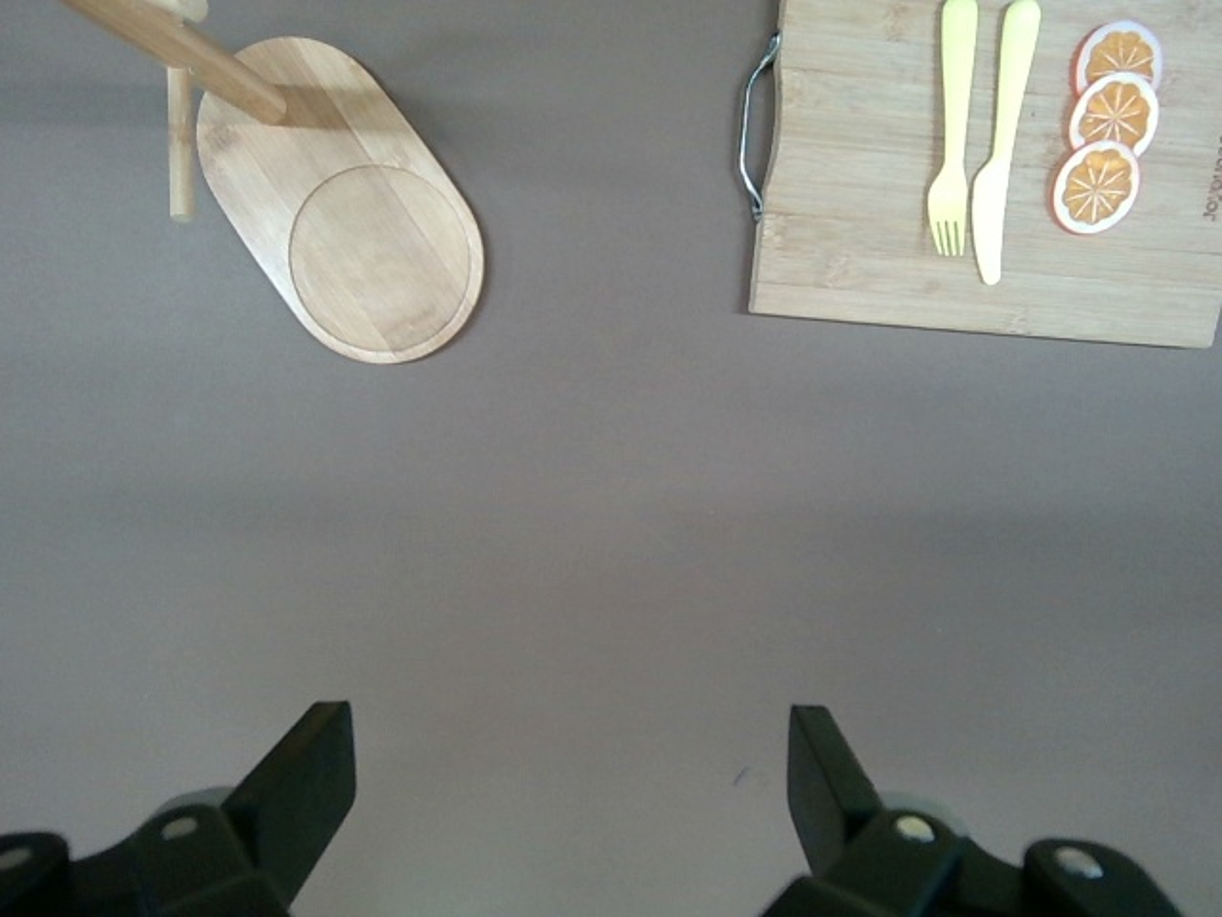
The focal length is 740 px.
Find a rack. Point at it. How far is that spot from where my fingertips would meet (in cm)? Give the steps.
Where the fingertips would meet: pixel (570, 746), depth ≈ 16.4 cm
Rack: pixel (354, 239), depth ≈ 48.6 cm
Forward = object depth - fingertip depth = 48.6 - 16.4 = 32.2 cm
Right of the fingertips ≈ -16.3 cm
Down from the fingertips ≈ -21.2 cm
Distance = sqrt(forward^2 + right^2 + down^2) = sqrt(32.2^2 + (-16.3)^2 + (-21.2)^2) = 41.9 cm
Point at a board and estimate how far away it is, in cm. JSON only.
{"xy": [877, 211], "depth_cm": 48.9}
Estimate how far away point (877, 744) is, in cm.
58.5
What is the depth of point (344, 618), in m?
0.547
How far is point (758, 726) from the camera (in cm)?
57.8
